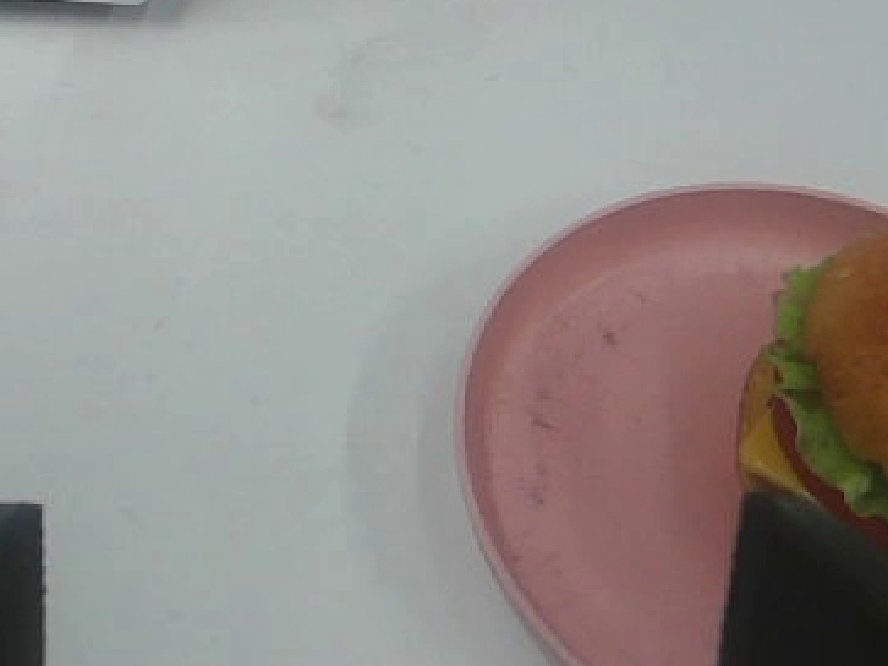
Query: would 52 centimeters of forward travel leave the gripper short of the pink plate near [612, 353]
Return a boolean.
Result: False
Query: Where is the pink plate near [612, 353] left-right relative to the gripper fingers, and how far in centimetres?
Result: 8.3 centimeters right
